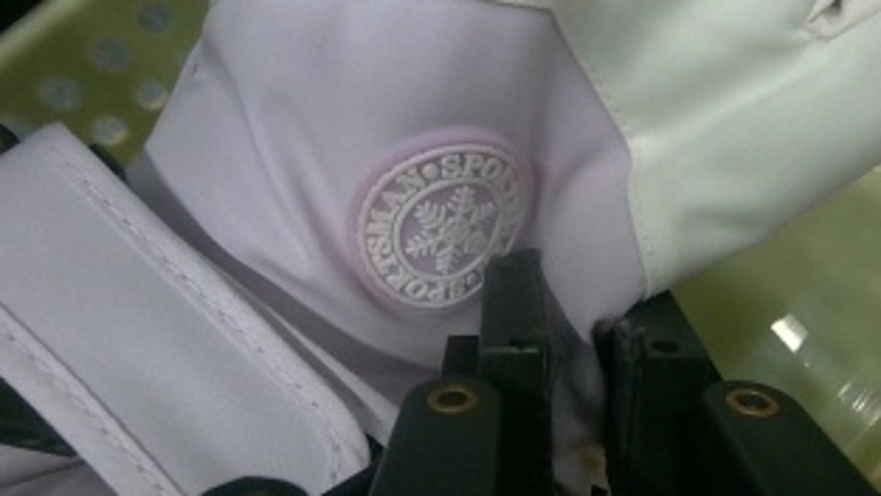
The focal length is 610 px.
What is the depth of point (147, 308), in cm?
7.6
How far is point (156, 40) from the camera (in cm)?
16.1
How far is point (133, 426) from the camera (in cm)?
7.2
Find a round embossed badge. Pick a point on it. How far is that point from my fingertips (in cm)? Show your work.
Where the fingertips would meet: at (554, 314), depth ≈ 11.2 cm
Round embossed badge: at (443, 215), depth ≈ 8.2 cm
Ahead = object depth - fingertip depth = 8.2 - 11.2 = -3.0 cm
Right of the fingertips ≈ -1.7 cm
Down from the fingertips ≈ -1.5 cm
Straight-line distance = √(ahead² + right² + down²) = √((-3.0)² + (-1.7)² + (-1.5)²) = 3.8 cm
